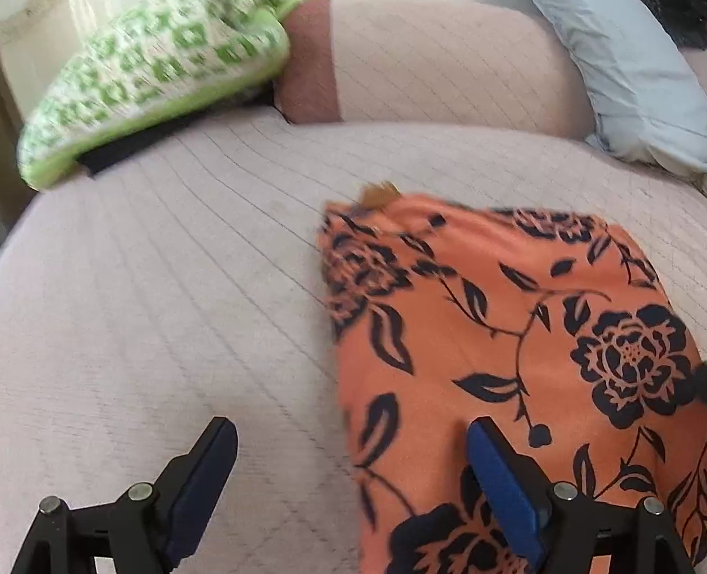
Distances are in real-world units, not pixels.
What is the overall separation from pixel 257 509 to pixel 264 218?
23.5 centimetres

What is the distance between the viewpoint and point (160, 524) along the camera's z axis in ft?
0.184

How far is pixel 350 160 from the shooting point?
36.5 centimetres

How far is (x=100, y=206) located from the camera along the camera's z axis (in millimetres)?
376

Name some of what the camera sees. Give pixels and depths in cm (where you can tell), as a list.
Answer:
- light blue pillow (642, 61)
- pale pink bed (154, 309): 23.9 cm
- green-and-white patterned pillow (154, 73): 32.1 cm
- pink bolster (435, 61): 43.1 cm

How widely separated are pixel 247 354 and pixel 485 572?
0.563 feet

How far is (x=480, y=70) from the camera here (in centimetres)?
43.1

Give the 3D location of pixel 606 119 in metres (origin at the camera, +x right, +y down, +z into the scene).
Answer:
(0.369, -0.263, 0.364)

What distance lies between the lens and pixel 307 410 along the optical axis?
17.6cm

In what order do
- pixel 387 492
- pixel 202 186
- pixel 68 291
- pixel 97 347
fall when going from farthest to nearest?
pixel 202 186 > pixel 68 291 > pixel 97 347 > pixel 387 492

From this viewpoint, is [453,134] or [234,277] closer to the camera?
[234,277]

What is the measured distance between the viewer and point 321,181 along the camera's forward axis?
1.101ft

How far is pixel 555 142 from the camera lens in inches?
17.21

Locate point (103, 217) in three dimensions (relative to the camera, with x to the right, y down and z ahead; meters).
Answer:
(-0.319, -0.100, 0.354)

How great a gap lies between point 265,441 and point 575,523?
0.151 m

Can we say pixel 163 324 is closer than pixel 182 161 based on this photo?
Yes

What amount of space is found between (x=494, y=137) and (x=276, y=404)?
0.443 m

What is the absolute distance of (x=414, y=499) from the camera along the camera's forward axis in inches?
4.09
